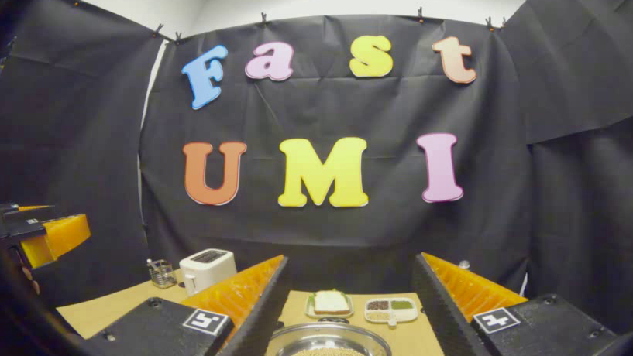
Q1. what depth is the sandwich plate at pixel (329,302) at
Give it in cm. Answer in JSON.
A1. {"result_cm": 69.0}

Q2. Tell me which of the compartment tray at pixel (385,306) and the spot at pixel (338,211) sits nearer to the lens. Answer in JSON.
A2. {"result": "compartment tray at pixel (385,306)"}

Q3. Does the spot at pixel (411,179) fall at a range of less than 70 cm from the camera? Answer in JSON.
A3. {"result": false}

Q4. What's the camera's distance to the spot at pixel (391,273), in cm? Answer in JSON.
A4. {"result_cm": 88.9}

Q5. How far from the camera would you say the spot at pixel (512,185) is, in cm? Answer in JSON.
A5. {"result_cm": 77.3}

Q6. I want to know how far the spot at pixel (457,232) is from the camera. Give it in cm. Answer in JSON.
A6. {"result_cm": 84.2}

